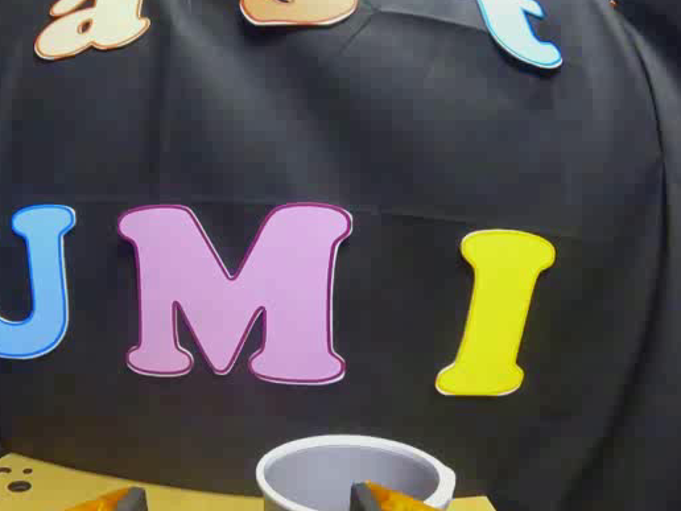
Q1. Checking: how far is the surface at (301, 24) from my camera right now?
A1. around 57.5 cm

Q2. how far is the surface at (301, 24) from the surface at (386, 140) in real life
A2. around 25.2 cm

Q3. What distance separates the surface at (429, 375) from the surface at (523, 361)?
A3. around 17.0 cm

